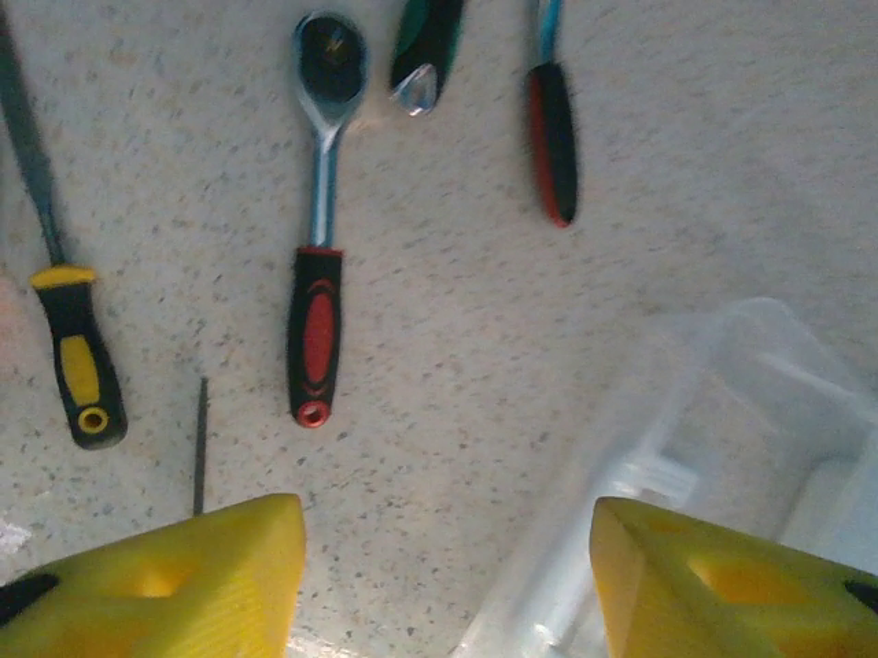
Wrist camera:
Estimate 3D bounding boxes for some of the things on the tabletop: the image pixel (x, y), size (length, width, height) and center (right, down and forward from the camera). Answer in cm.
red black ratchet wrench: [329, 54], [14.7, 2.4, 1.8], [-4.2, -3.8, 19.7] cm

